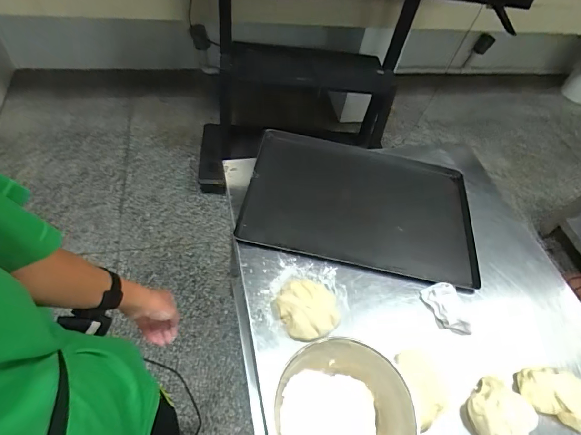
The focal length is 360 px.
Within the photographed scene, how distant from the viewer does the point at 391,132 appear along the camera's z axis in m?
2.202

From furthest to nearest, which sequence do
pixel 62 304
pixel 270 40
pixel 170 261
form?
pixel 270 40, pixel 170 261, pixel 62 304

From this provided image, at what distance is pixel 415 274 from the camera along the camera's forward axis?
2.825ft

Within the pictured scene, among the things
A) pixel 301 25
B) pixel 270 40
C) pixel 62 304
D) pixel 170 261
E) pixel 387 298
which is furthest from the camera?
pixel 270 40

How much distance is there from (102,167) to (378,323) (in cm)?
149.7

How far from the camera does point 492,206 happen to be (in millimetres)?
1029

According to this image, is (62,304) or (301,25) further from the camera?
(301,25)

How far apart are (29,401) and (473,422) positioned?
696mm

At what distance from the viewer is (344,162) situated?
1029 mm

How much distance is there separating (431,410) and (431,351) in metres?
0.197

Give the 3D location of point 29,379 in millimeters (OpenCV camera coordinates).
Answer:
(-257, 160, 362)

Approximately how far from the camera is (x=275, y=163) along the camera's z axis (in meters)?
0.993

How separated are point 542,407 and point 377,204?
554 mm

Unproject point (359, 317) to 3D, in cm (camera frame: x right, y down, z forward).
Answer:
(15.3, 22.4, 81.1)

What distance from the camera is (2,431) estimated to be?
1.049 ft

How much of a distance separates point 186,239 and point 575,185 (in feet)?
7.733

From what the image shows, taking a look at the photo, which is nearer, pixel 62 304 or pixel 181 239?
pixel 62 304

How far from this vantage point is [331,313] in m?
0.745

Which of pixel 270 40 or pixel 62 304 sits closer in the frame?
pixel 62 304

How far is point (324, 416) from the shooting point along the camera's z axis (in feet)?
2.206

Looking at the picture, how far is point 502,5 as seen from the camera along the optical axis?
4.845ft

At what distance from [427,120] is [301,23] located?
0.990 metres

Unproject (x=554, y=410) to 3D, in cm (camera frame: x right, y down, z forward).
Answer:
(50.0, 36.8, 69.0)
